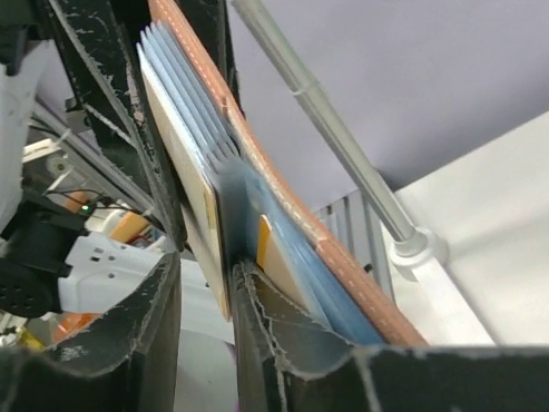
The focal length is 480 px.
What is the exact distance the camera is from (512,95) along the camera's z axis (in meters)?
0.629

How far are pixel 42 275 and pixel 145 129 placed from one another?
0.293 meters

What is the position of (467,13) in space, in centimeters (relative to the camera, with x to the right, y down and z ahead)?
(21.4, -21.6, 57.3)

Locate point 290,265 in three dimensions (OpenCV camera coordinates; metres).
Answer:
(0.003, 0.012, 0.101)

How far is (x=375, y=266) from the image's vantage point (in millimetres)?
608

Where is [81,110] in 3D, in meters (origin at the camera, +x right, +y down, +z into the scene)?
(-0.081, -0.040, 0.194)

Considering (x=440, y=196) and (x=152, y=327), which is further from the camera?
(x=440, y=196)

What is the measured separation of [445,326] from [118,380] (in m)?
0.475

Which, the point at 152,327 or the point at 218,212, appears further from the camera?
the point at 218,212

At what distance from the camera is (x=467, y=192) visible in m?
0.598

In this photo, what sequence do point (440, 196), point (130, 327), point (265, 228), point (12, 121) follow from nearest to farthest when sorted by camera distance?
point (130, 327), point (265, 228), point (12, 121), point (440, 196)

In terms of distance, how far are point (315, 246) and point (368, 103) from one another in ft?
1.913

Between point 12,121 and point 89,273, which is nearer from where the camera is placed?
point 12,121

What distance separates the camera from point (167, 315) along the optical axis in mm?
96

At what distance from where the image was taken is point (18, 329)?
10.615 feet

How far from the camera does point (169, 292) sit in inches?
4.22

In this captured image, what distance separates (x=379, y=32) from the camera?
591 millimetres

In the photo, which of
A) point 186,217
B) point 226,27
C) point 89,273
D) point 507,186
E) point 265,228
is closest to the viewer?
point 265,228

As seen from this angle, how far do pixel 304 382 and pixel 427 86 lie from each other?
25.06 inches

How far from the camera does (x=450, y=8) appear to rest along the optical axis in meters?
0.569

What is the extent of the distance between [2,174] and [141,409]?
1.126 ft

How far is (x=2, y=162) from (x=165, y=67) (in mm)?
263

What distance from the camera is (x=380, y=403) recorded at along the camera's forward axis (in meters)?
0.033
